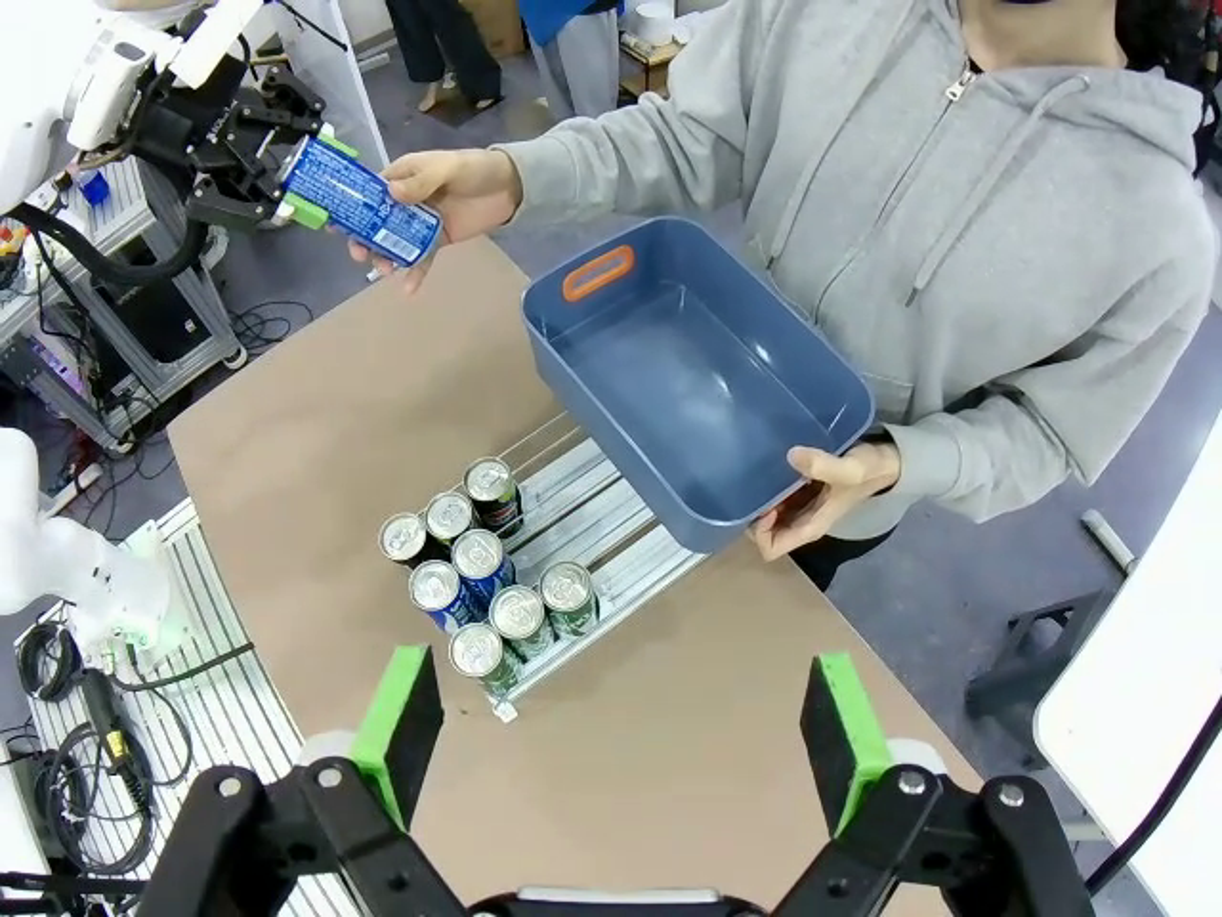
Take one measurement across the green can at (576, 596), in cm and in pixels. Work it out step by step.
Actual size ≈ 4.5 cm
Edge pixels: (547, 607), (592, 591)
Size in the image = √((592 - 547)² + (607 - 591)²) = 48 px
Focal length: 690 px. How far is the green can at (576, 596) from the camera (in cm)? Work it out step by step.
Depth = focal length · actual size / size in the image = 690 · 4.5 / 48 = 64.7 cm
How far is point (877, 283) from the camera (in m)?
0.554
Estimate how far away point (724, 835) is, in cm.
66.0
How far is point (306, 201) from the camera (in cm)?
43.6
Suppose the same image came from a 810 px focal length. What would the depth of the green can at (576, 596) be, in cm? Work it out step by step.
Depth = focal length · actual size / size in the image = 810 · 4.5 / 48 = 75.9 cm
